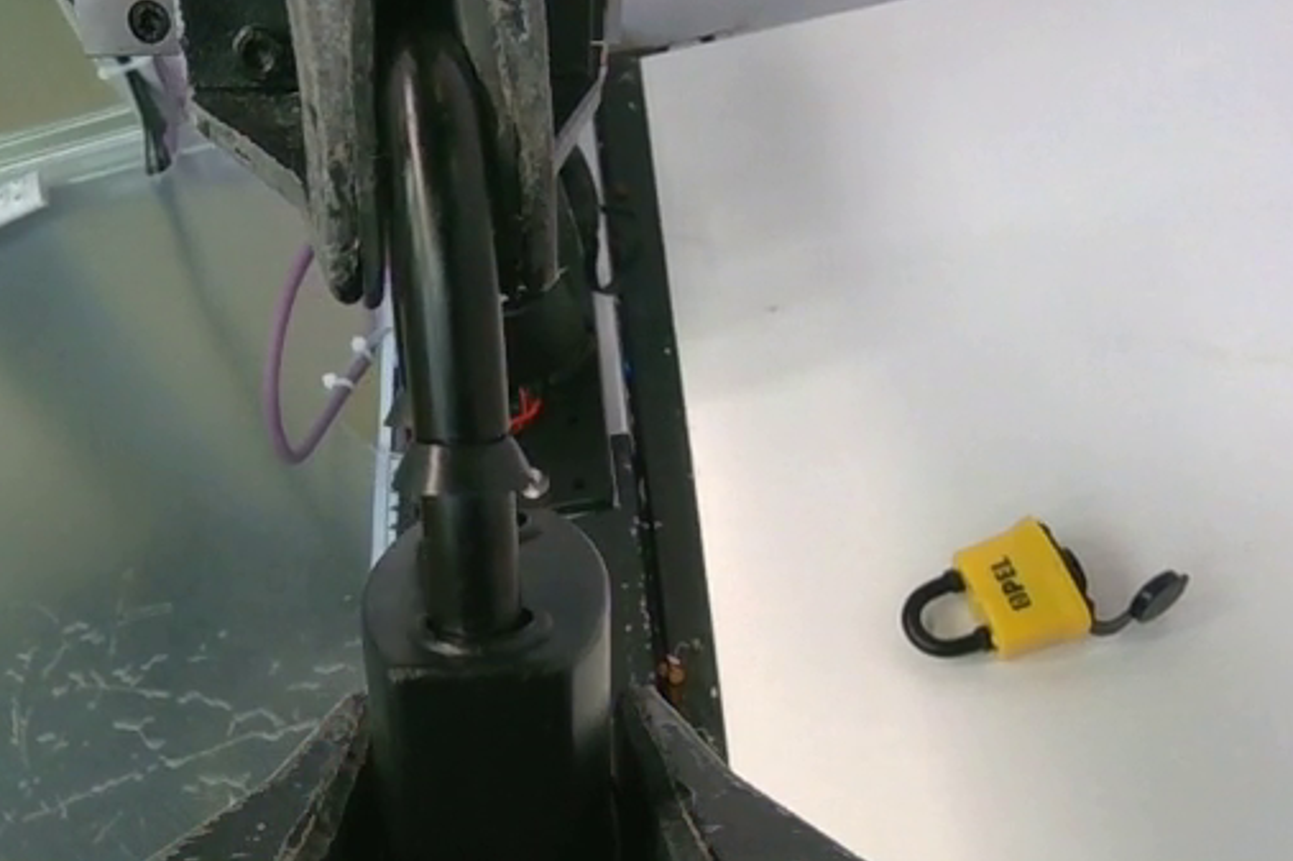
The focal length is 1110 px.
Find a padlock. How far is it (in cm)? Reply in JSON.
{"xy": [1013, 573], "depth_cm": 41.8}
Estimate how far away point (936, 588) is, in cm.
43.9
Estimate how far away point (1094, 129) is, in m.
0.56
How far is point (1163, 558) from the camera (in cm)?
43.7
